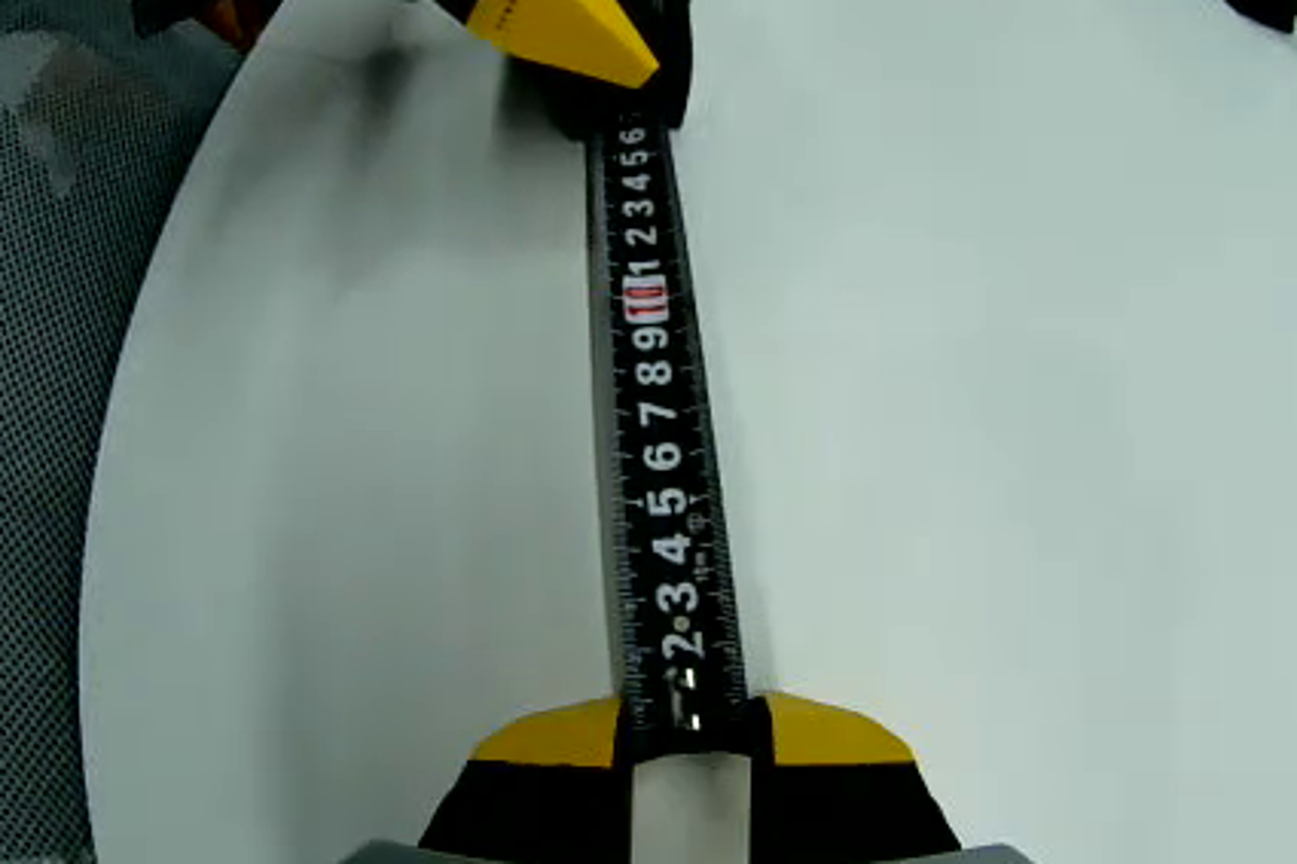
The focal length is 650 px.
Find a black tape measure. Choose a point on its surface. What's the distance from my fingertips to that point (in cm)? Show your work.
Where the fingertips would meet: pixel (714, 670), depth ~ 12.5 cm
Black tape measure: pixel (682, 682), depth ~ 10.7 cm
Ahead = object depth - fingertip depth = 10.7 - 12.5 = -1.8 cm
Right of the fingertips ~ -0.6 cm
Down from the fingertips ~ -0.7 cm
Distance = sqrt(ahead**2 + right**2 + down**2) = sqrt((-1.8)**2 + (-0.6)**2 + (-0.7)**2) = 2.0 cm
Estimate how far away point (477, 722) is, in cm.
12.8
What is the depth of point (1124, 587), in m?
0.132
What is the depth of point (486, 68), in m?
0.224
